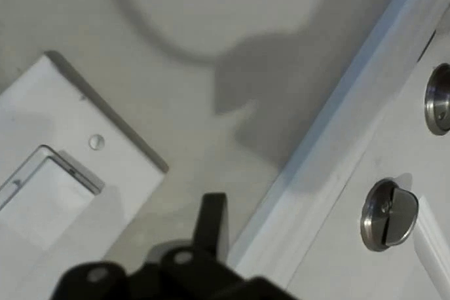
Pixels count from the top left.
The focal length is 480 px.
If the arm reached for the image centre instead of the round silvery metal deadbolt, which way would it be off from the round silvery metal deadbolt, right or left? left
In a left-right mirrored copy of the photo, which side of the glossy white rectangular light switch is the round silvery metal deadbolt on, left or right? left
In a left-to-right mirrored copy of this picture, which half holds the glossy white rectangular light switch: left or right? right
